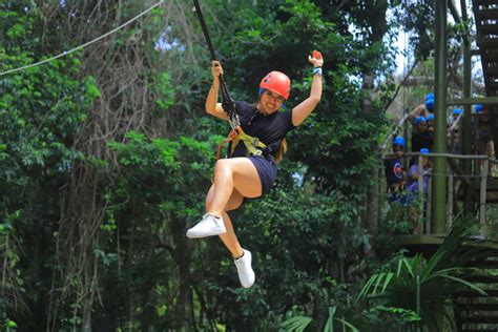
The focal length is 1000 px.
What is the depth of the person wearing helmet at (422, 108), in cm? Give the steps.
Endpoints: (433, 93), (410, 119)
True span ≈ 40.5 cm
Apparent span = √((433 − 410)² + (119 − 93)²) = 35 px
Distance from the camera = focal length × true span ÷ apparent span = 1000 × 40.5 ÷ 35 = 1157.1 cm
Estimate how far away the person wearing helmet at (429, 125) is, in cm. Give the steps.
Endpoints: (430, 113), (431, 136)
True span ≈ 26.0 cm
Apparent span = √((431 − 430)² + (136 − 113)²) = 23 px
Distance from the camera = focal length × true span ÷ apparent span = 1000 × 26.0 ÷ 23 = 1130.4 cm
